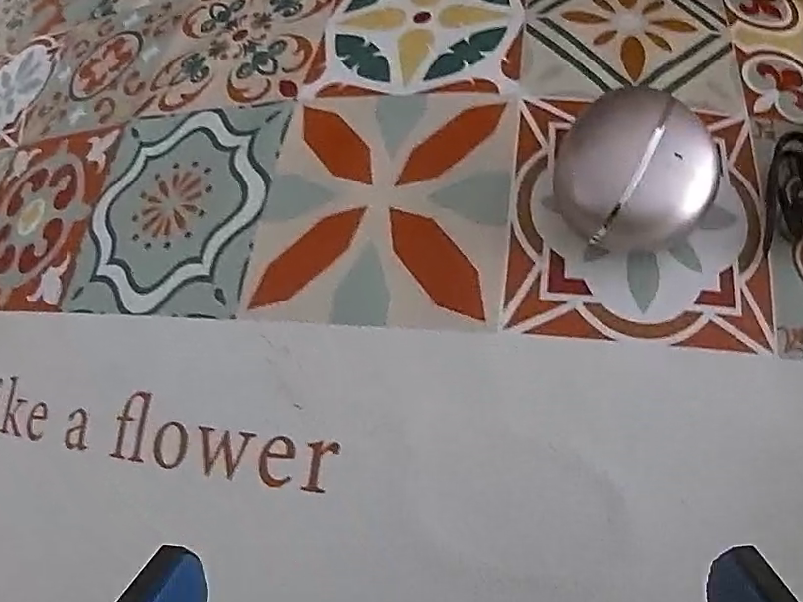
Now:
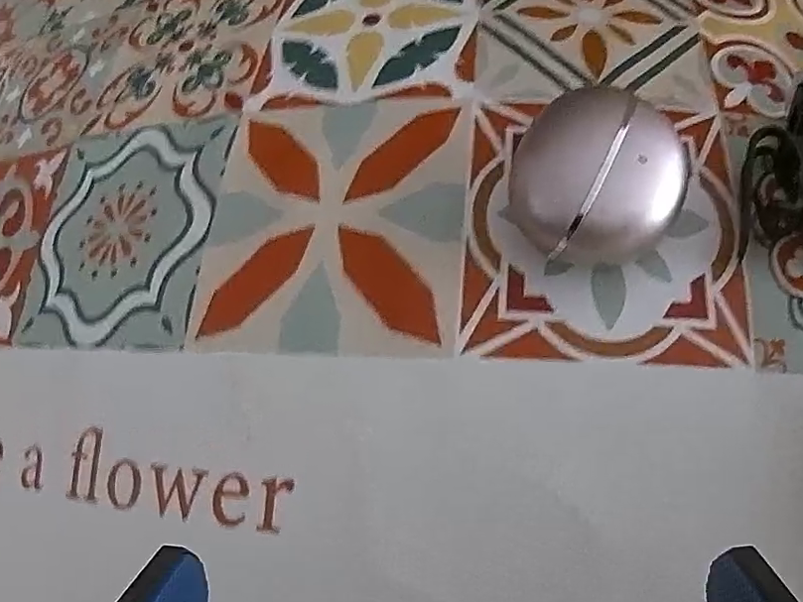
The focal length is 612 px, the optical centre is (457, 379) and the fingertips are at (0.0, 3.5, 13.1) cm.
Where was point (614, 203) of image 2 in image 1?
[651, 196]
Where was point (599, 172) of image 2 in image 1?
[638, 167]
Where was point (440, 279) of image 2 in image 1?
[485, 260]
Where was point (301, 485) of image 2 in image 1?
[346, 449]
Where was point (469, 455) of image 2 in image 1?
[509, 425]
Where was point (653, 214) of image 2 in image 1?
[686, 208]
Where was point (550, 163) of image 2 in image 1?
[591, 157]
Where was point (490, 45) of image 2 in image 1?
[535, 45]
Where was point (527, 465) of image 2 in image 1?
[563, 436]
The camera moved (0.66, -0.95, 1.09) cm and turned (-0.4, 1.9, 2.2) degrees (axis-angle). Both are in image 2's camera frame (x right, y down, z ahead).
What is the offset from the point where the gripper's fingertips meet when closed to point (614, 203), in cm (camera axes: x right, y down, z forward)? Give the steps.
In image 1: (651, 196)
Lens distortion: too large to triangulate
Depth ≈ 15.9 cm
Right of the camera ≈ 4.3 cm
Down from the camera ≈ -4.8 cm
From the fingertips = (right, down, depth) - fingertips = (4.3, -4.8, 15.9) - (0.0, 3.5, 13.1) = (4.3, -8.3, 2.8) cm
Between the fingers? no
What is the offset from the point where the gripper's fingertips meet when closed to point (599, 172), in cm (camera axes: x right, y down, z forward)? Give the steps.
In image 1: (638, 167)
Lens distortion: too large to triangulate
Depth ≈ 15.9 cm
Right of the camera ≈ 3.9 cm
Down from the camera ≈ -5.7 cm
From the fingertips = (right, down, depth) - fingertips = (3.9, -5.7, 15.9) - (0.0, 3.5, 13.1) = (3.9, -9.2, 2.8) cm
Between the fingers? no
